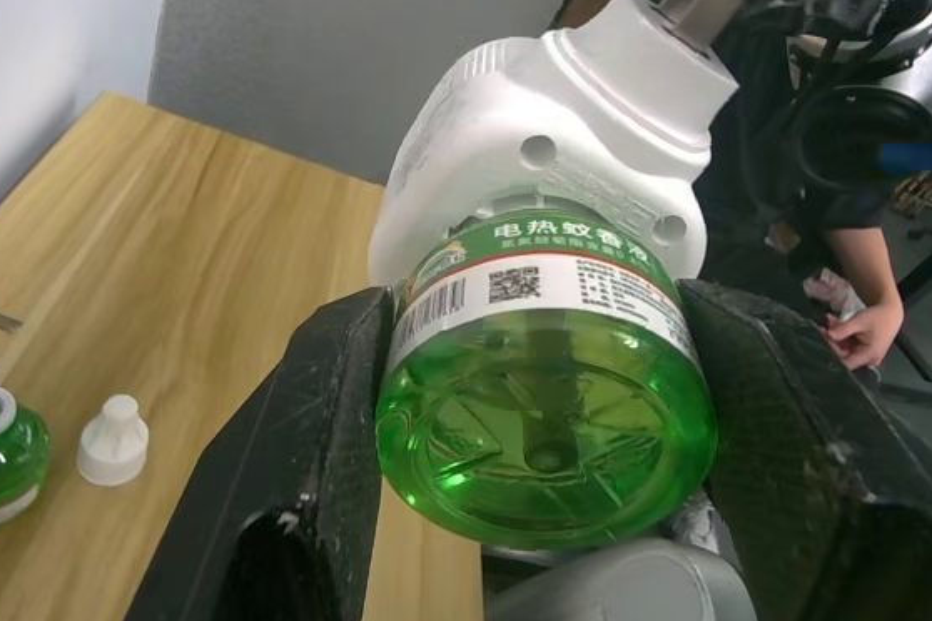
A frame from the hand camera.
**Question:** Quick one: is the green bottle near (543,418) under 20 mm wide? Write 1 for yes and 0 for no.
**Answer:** 0

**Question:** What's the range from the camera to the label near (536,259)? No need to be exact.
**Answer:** 82 mm

